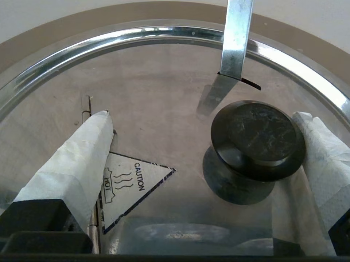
- Depth of pixel column 52, row 28 from the viewer? (Unit: m) No need to be exact. Answer in JSON.
- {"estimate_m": 0.16}
- How far back from the lens is pixel column 31, row 55? (Unit: m) No need to be exact. Answer in JSON.
- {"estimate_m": 0.15}
- How far back from the lens is pixel column 54, row 49? (Unit: m) No need to be exact. Answer in JSON.
- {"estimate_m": 0.15}
- What's the z-distance of pixel column 9, row 44 from the camera? (Unit: m) No need to be exact. Answer in JSON.
- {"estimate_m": 0.15}
